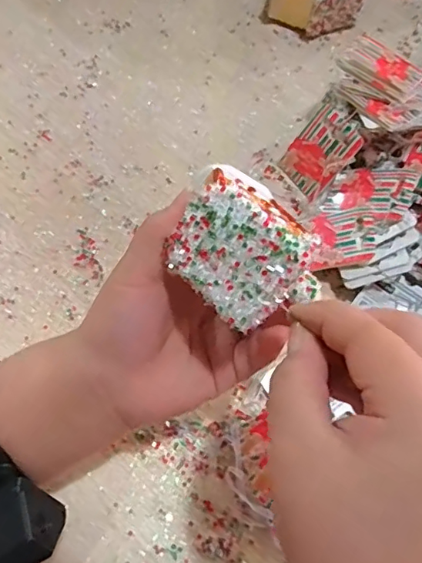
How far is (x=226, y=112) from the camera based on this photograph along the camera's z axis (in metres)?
0.438

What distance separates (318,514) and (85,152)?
33.1cm

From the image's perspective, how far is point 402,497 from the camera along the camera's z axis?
0.155 meters

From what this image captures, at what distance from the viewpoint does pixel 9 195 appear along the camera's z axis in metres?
0.383

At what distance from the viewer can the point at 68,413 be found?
242 mm

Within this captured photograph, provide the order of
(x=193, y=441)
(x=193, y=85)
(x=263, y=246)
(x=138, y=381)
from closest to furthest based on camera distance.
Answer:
(x=263, y=246)
(x=138, y=381)
(x=193, y=441)
(x=193, y=85)

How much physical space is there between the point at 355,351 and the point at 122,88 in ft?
1.149

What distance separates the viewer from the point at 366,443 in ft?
0.536

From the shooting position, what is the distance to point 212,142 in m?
0.425

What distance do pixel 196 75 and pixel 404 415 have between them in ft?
1.227

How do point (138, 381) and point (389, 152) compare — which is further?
point (389, 152)

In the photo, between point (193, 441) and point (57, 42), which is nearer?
point (193, 441)

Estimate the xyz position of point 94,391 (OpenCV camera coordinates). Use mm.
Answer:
(-57, 53, 243)

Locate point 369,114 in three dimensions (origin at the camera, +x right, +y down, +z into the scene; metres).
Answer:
(0.113, -0.120, 0.374)

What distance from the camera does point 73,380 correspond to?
240 mm

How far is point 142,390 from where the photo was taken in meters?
0.251

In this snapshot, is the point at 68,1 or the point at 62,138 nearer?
the point at 62,138

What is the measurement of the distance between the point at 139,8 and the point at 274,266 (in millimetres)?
392

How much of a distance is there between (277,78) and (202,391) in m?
0.318

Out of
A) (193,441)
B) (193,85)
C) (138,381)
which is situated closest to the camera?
(138,381)

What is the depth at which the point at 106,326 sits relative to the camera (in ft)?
0.792

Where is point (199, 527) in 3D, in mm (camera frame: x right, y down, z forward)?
(-8, 145, 302)

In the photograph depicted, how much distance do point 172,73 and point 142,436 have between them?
12.33 inches
